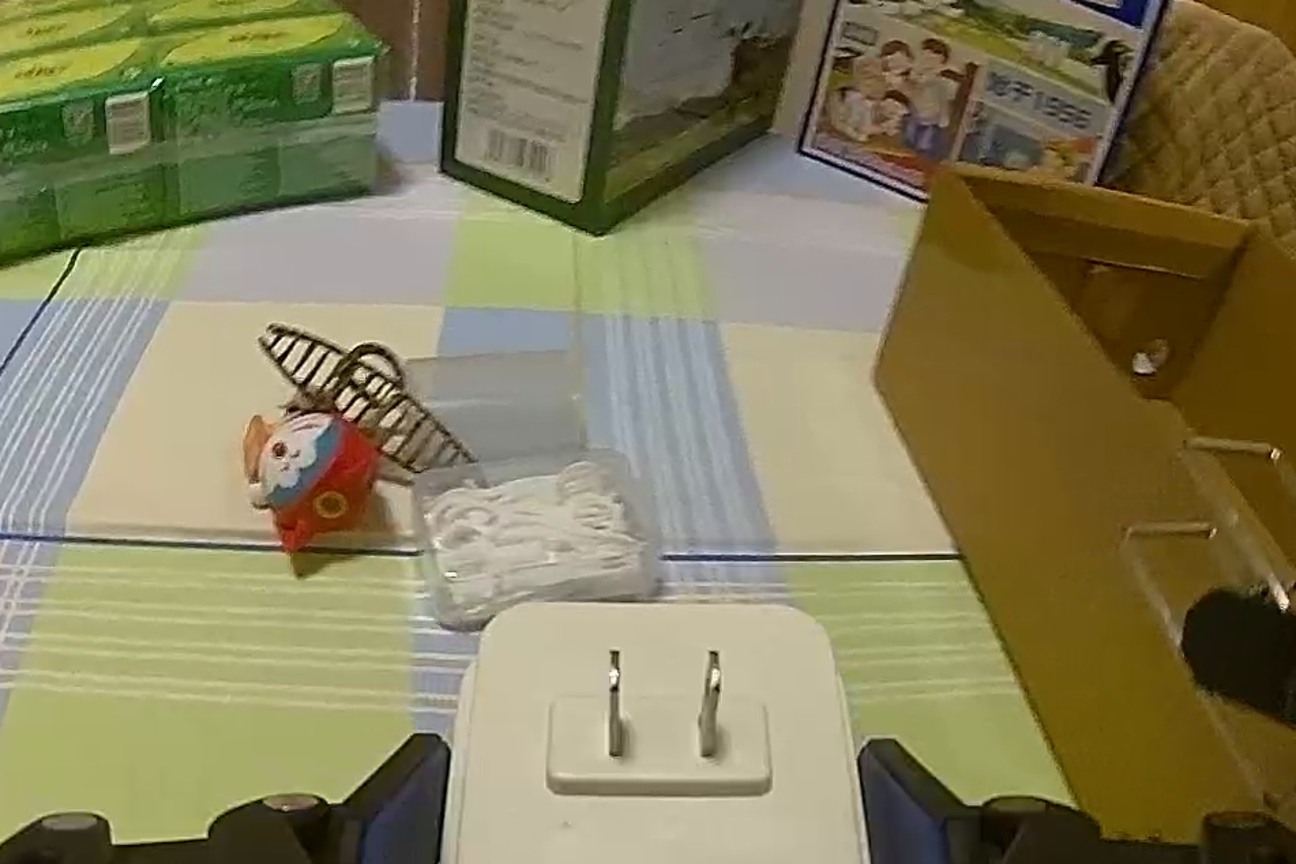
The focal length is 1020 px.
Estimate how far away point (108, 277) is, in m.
0.47
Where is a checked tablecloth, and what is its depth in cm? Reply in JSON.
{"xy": [6, 626], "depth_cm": 31.3}
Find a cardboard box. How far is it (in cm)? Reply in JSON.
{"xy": [1069, 489], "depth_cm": 34.4}
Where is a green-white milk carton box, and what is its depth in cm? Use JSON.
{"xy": [619, 40], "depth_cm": 49.8}
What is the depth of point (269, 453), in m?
0.35
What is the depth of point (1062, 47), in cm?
58.7
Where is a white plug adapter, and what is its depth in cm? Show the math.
Location: (653, 803)
Endpoints: (447, 809), (859, 803)
Size in the image = √((859 - 447)² + (809 - 803)²) = 412 px
Physical size ≈ 5.1 cm
Depth = focal length · physical size / size in the image = 1020 · 5.1 / 412 = 12.6 cm
